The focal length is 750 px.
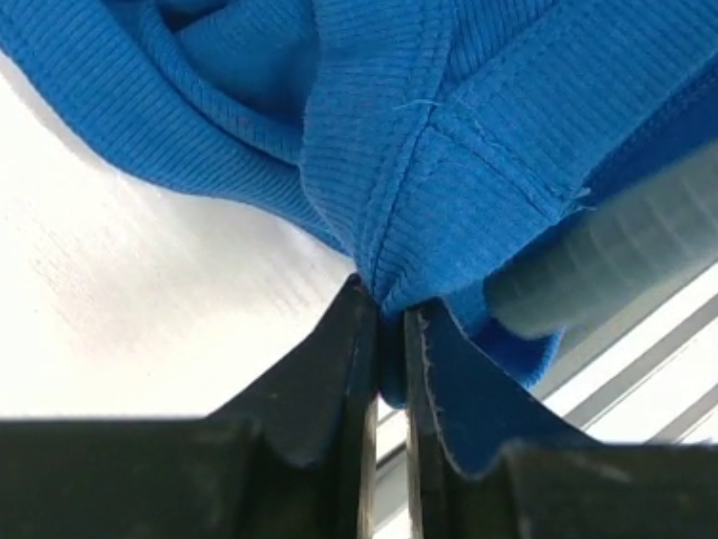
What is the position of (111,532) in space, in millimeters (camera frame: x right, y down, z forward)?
(-10, 11, 33)

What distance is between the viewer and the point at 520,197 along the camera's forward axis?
120mm

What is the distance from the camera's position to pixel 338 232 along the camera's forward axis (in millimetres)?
129

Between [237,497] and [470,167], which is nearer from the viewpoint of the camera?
[237,497]

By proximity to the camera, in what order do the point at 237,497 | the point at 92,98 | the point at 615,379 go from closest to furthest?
the point at 237,497 < the point at 92,98 < the point at 615,379

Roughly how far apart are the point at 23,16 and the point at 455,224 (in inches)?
3.45

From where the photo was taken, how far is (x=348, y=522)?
0.065 metres

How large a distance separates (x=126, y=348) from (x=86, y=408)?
1.7 centimetres

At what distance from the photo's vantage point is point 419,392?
3.53 inches

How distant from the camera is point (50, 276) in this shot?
16.9 centimetres

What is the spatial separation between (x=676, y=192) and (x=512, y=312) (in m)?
0.039

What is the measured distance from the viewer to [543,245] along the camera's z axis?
13.8cm

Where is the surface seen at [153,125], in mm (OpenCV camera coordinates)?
(-40, -28, 146)

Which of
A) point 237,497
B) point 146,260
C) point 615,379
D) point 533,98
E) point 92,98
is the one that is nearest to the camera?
point 237,497

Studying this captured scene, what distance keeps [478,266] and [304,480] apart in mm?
83

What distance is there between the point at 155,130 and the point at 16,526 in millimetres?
122

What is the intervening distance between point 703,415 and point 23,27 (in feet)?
0.750

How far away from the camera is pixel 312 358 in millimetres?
101

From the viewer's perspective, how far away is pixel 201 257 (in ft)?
0.584

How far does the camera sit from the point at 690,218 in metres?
0.126

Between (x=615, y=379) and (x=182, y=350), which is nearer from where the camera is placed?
(x=182, y=350)

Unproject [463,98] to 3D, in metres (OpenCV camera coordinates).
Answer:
(0.017, -0.027, 0.117)

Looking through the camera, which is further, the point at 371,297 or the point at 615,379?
the point at 615,379
